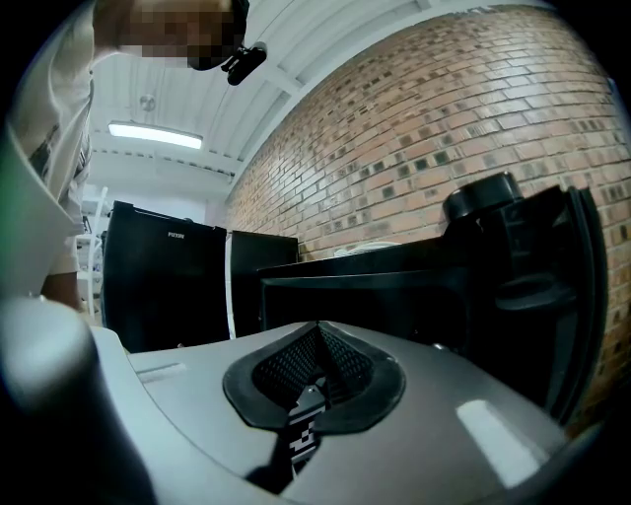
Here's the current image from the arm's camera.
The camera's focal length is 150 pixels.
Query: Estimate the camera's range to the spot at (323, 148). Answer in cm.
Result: about 74.4 centimeters
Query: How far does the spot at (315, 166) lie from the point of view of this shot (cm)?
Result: about 78.9 centimeters
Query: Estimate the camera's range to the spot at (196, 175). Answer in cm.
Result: about 206.9 centimeters
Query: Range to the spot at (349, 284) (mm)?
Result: about 142 millimeters
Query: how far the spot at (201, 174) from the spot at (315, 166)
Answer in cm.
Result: about 262.6 centimeters
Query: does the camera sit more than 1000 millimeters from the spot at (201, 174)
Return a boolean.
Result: true
